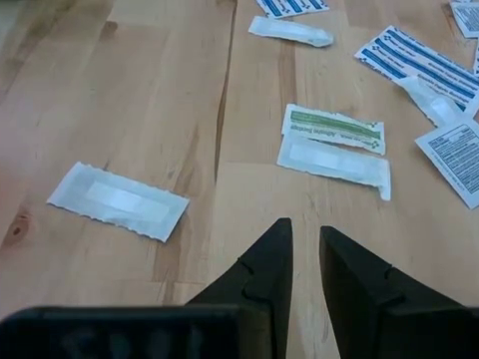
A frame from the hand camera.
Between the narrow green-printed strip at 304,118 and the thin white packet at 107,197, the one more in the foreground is the thin white packet.
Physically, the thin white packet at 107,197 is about 6.1cm in length.
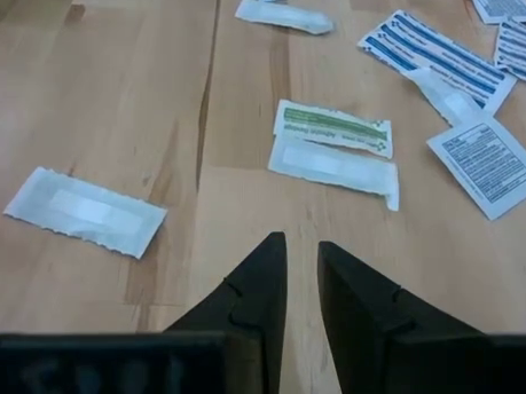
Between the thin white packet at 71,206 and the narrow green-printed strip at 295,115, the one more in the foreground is the thin white packet.
